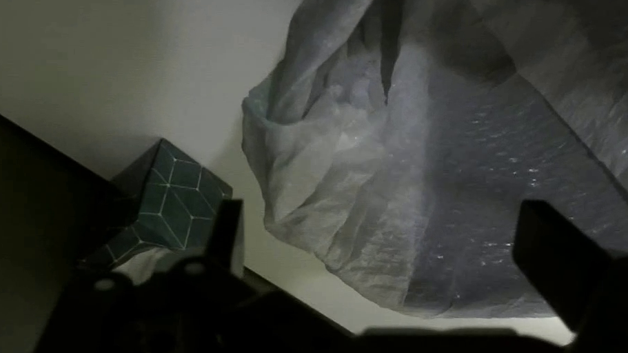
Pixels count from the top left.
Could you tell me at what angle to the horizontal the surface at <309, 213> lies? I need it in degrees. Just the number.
27

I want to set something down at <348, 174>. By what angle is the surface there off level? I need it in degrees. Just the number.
51

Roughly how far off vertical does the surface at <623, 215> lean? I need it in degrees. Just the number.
17

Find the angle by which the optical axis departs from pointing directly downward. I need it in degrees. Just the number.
43

